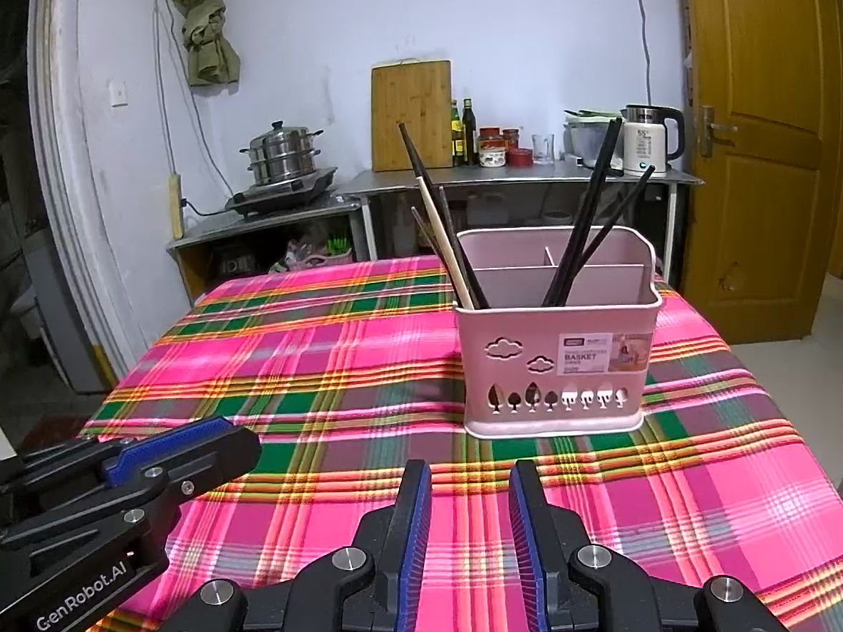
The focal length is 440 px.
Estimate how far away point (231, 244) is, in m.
1.454
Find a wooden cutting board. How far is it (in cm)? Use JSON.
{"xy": [415, 94], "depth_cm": 142.6}
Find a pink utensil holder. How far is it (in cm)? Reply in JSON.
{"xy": [566, 370], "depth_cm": 31.2}
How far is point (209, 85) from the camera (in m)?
1.335
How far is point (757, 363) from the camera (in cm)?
155.4
